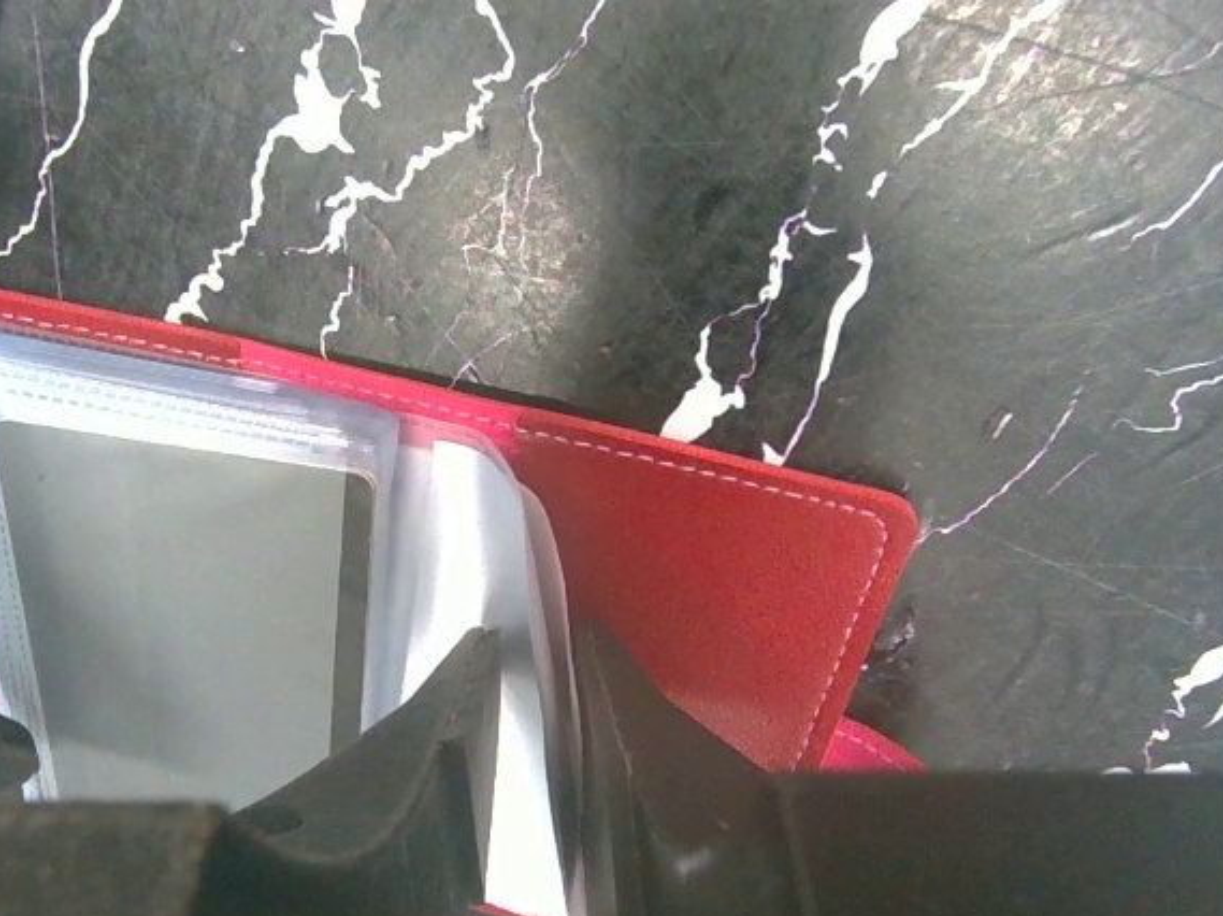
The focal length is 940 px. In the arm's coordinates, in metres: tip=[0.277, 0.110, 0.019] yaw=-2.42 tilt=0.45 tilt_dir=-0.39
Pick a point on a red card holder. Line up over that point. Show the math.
Red card holder: pixel (731, 557)
Where the gripper would land: (501, 627)
Error right in the image ≈ 0.034 m
Error up in the image ≈ 0.016 m
Image right, in the arm's axes = (cos(yaw), sin(yaw)) = (cos(-2.42), sin(-2.42)) = (-0.751, -0.661)
Image up, in the arm's axes = (-sin(yaw), cos(yaw)) = (0.661, -0.751)
Move = error right × image right + error up × image up = 0.034 × (-0.751, -0.661) + 0.016 × (0.661, -0.751) = (-0.015, -0.034) m
New position = tip + move = (0.277, 0.110) + (-0.015, -0.034) = (0.262, 0.076) m
Length of the move = √((-0.015)² + (-0.034)²) = 0.037 m
Lined up before moving (within 0.02 m)? 0.037 ≥ 0.02, so no
